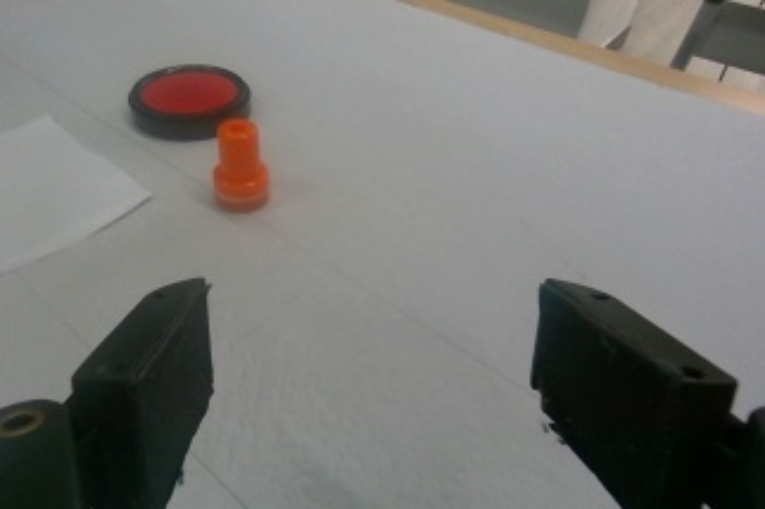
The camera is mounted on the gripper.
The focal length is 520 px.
Input: will need to grip the small orange stamp at column 243, row 167, how wide is it
Measure in centimetres. Digits only.
Output: 2.3
Input: The small orange stamp at column 243, row 167 — how long is it? Measure in centimetres. Digits only.
Output: 4.2
